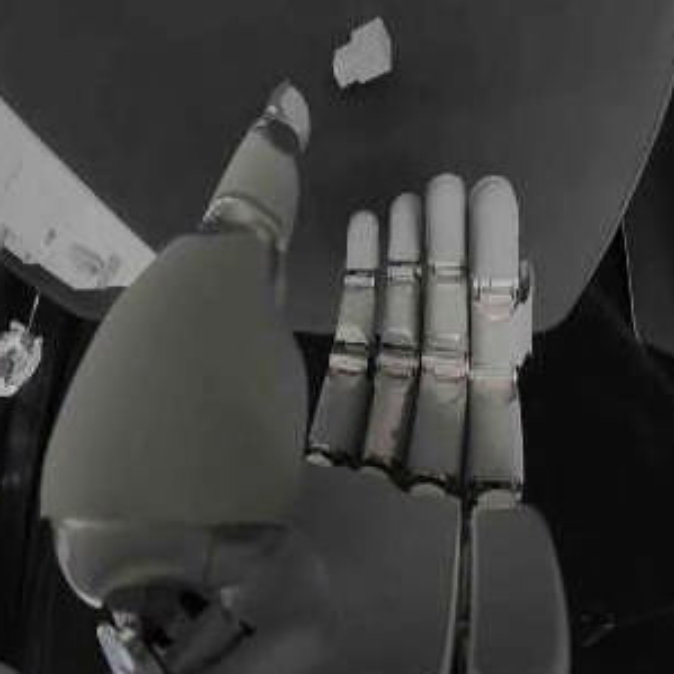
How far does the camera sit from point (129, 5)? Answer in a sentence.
Seen from the camera, point (129, 5) lies at a depth of 0.100 m.
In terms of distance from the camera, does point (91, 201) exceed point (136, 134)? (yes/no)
Yes.
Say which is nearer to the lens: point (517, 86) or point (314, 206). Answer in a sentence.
From the camera's viewpoint, the closer of point (517, 86) and point (314, 206) is point (517, 86).
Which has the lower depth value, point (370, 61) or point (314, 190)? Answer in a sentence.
Comparing how far point (370, 61) and point (314, 190) are from the camera, the nearer is point (370, 61).
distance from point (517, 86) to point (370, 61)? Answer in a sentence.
Measured point to point, point (517, 86) and point (370, 61) are 0.088 m apart.
